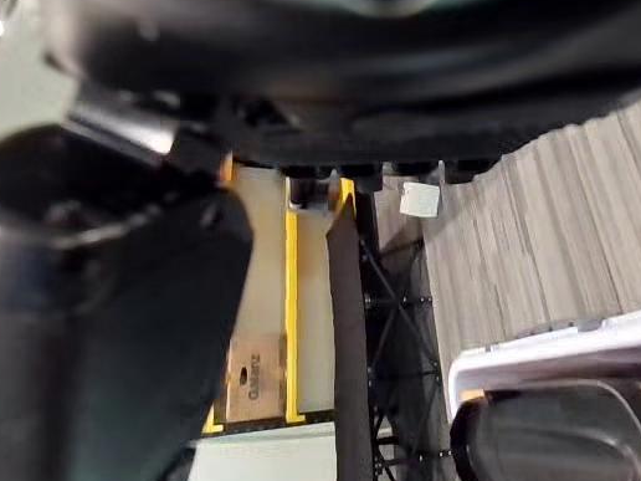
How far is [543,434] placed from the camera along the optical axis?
31.9 centimetres

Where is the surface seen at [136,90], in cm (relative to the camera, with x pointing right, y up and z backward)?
(-2.6, 2.2, -5.7)

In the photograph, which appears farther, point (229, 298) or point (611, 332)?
point (611, 332)

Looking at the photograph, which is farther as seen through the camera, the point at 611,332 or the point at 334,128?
the point at 611,332

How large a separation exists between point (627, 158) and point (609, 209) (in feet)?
0.373

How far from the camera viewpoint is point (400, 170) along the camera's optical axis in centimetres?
10.1

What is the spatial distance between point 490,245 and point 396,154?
1.219 metres

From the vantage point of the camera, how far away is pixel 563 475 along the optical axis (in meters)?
0.299

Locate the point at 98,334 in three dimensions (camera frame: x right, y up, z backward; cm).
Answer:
(-3.2, -1.4, -5.6)

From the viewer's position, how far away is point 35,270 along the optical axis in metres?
0.049

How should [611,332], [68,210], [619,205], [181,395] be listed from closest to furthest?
[68,210] → [181,395] → [611,332] → [619,205]

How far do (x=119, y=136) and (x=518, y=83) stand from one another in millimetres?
59

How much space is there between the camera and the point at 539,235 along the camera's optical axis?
0.985 m

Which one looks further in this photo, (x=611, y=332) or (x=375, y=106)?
(x=611, y=332)

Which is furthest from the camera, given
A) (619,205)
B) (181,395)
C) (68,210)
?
(619,205)

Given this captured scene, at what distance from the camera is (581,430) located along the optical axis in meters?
0.281

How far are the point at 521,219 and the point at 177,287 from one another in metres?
1.162

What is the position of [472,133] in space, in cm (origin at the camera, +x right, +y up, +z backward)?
(2.6, 1.8, -6.2)

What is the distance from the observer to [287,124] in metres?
0.062

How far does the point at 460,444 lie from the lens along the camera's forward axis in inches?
16.92

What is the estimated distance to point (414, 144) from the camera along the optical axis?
0.068 m

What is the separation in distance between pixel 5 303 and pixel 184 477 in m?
0.059
